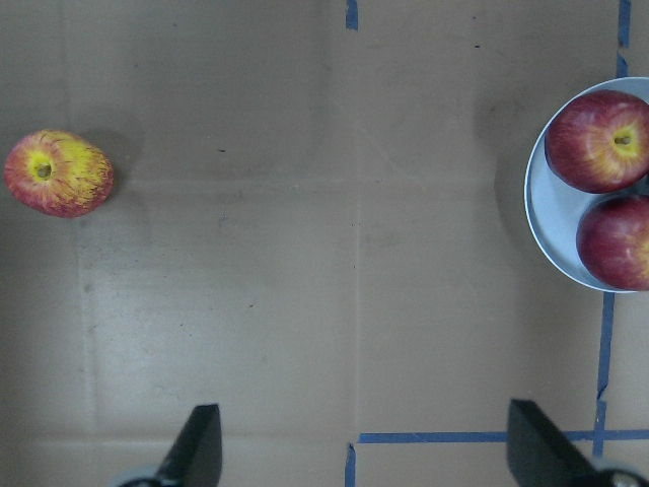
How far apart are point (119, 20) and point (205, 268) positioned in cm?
22.5

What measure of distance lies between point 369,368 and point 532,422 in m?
0.319

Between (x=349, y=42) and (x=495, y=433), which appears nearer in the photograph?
(x=349, y=42)

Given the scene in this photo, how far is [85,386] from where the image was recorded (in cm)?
43.7

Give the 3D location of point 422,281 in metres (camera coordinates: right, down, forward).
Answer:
(0.088, 0.033, 0.430)

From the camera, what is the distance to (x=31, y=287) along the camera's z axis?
0.427 meters

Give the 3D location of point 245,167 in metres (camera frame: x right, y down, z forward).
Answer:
(-0.071, -0.068, 0.417)

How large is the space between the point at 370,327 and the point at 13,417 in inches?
13.60

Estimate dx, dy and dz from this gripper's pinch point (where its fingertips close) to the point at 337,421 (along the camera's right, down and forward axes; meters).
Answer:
(-0.001, 0.109, 0.285)

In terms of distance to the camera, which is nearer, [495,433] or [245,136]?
[245,136]

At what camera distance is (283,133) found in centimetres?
41.4

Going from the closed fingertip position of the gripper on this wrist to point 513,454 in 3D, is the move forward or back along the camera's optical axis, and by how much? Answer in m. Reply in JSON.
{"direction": "back", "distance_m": 0.019}

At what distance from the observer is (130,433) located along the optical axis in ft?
1.453

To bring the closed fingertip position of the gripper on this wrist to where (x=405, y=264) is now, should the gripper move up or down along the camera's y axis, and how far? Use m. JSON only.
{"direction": "up", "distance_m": 0.040}

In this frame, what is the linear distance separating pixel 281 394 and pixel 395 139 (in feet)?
0.840

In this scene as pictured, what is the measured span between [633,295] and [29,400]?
0.569 m

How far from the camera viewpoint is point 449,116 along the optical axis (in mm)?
413

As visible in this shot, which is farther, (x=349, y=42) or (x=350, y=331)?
(x=350, y=331)

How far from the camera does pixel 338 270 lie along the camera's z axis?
1.406 ft

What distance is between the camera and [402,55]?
407 millimetres

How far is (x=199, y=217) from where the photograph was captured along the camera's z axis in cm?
42.2

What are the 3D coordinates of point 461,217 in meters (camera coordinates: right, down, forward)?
(0.122, -0.025, 0.424)

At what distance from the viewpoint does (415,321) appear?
0.435 meters

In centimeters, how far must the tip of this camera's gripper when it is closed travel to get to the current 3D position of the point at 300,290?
27.3

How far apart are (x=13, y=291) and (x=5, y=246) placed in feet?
0.138
